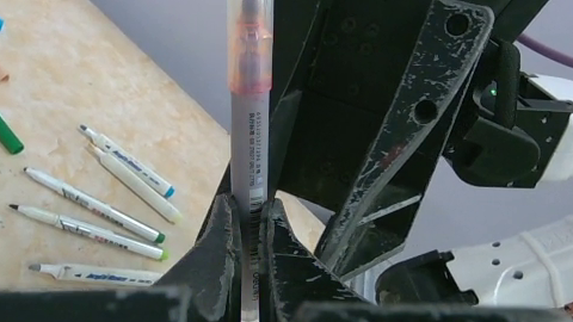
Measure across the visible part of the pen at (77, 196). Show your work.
Actual size ≈ 12.9 cm
Edge pixels: (24, 169), (163, 240)
Size in pixels = √((163 - 24)² + (240 - 169)²) = 156 px
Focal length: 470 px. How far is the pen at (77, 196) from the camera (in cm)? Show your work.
Distance = focal length × actual size / size in pixels = 470 × 12.9 / 156 = 38.9 cm
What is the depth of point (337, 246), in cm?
14.6
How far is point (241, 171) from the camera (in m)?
0.14
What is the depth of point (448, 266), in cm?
40.0
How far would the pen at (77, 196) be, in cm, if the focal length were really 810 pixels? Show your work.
Distance = focal length × actual size / size in pixels = 810 × 12.9 / 156 = 67.0 cm
